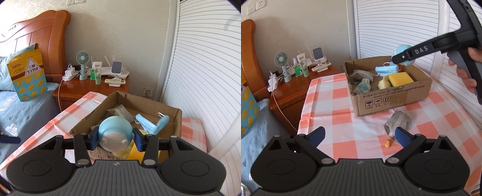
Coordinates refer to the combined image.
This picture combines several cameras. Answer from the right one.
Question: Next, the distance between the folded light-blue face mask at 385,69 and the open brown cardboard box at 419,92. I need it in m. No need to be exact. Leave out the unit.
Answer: 0.15

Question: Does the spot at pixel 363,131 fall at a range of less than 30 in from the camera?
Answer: Yep

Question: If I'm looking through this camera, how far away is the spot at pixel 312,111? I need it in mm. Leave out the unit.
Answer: 332

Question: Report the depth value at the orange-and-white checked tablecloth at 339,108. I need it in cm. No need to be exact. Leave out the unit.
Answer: 34

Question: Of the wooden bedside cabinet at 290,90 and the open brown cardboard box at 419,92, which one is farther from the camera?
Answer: wooden bedside cabinet

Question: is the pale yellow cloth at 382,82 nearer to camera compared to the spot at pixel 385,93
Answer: Nope

